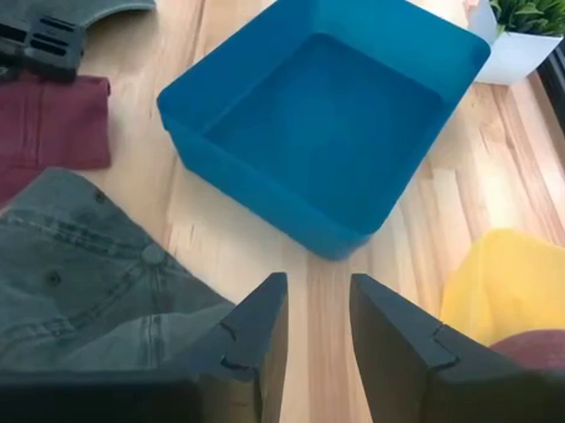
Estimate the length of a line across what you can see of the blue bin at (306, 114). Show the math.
Actual span ≈ 19.9 cm
Edge pixels: (229, 39), (419, 159)
Span in the image = √((419 − 229)² + (159 − 39)²) = 225 px
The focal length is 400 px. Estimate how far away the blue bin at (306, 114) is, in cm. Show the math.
Distance from the camera = focal length × actual span / span in the image = 400 × 19.9 / 225 = 35.4 cm
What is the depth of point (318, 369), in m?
0.28
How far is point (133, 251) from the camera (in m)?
0.29
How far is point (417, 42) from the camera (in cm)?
39.8
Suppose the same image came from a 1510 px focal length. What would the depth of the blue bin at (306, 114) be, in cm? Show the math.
Distance from the camera = focal length × actual span / span in the image = 1510 × 19.9 / 225 = 133.6 cm
